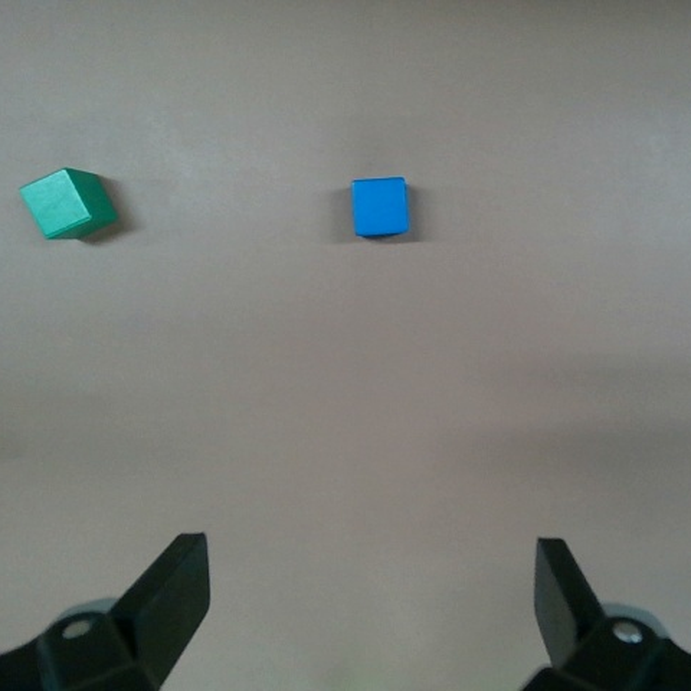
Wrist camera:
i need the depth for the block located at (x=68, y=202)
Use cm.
The depth is 49.7 cm.
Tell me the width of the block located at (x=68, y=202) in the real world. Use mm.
I'd put it at 67 mm.
